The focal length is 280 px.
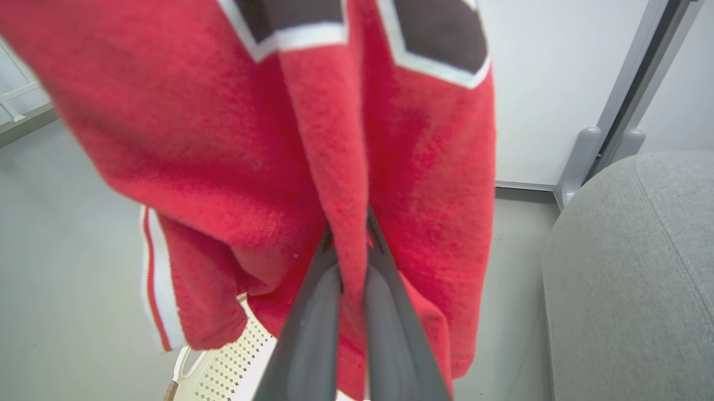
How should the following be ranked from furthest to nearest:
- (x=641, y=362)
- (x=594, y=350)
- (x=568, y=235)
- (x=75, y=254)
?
(x=75, y=254) → (x=568, y=235) → (x=594, y=350) → (x=641, y=362)

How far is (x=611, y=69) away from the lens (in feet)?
1.527

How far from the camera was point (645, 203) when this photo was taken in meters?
0.274

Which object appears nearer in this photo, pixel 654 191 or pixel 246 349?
pixel 654 191

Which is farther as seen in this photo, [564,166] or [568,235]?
[564,166]

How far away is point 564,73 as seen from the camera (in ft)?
1.619

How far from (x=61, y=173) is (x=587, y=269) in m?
1.923

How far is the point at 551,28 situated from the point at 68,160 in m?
2.003

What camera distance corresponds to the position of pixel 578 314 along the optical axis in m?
0.307

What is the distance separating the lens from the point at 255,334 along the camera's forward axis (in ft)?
1.613

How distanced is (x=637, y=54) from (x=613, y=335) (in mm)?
497

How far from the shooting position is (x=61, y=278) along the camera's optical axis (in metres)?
0.747

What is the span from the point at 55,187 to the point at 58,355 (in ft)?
3.161

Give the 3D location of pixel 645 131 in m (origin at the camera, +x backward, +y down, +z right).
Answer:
(-0.514, -0.137, 0.586)

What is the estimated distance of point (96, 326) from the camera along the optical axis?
2.026 ft

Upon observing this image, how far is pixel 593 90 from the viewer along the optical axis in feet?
1.630

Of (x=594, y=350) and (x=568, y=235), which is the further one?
(x=568, y=235)

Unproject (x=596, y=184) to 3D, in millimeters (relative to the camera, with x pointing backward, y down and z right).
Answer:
(-357, -21, 329)

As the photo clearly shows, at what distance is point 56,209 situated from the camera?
101.8cm

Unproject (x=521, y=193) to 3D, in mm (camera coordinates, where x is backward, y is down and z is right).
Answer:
(-759, -17, 471)

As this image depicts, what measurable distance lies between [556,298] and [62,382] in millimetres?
950

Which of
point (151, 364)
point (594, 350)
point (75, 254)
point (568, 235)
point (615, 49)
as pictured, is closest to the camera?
point (594, 350)

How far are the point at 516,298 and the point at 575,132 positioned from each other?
37.1 cm
